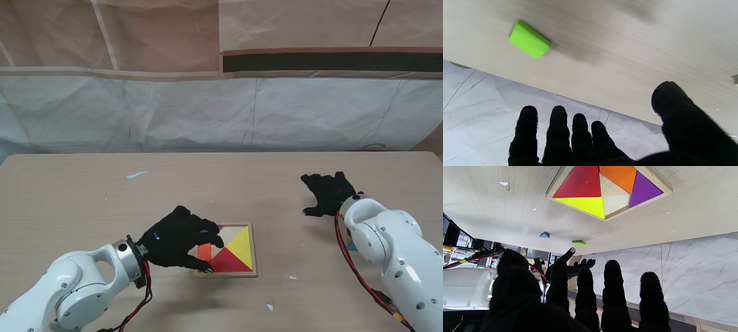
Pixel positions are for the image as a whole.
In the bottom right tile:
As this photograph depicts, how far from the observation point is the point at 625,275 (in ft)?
2.245

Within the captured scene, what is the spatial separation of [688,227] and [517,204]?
0.450 meters

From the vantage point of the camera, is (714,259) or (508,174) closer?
(508,174)

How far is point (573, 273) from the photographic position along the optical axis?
17.31 inches

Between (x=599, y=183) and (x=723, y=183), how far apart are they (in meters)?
0.189

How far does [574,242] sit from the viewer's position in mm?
595

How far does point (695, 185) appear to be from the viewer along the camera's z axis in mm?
197

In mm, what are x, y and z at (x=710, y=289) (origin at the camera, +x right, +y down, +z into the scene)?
(407, 124, 410)

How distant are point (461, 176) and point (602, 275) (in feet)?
2.432

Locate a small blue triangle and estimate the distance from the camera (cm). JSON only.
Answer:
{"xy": [544, 235], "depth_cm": 52.3}

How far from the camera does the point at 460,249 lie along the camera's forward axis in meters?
1.539

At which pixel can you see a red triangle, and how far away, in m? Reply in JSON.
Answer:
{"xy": [581, 182], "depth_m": 0.196}

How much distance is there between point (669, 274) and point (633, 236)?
23.5 centimetres

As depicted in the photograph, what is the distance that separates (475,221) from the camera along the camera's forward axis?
45.0 cm

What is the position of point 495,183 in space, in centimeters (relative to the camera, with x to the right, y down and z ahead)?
(-17.4, -13.1, 23.7)

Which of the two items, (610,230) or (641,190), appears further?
(610,230)

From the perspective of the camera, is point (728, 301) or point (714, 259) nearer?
point (728, 301)

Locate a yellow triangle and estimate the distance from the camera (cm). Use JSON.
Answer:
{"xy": [587, 205], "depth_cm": 25.9}

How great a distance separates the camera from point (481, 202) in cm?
31.2

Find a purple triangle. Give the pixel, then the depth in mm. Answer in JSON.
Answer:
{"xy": [643, 190], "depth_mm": 200}

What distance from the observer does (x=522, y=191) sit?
10.03 inches
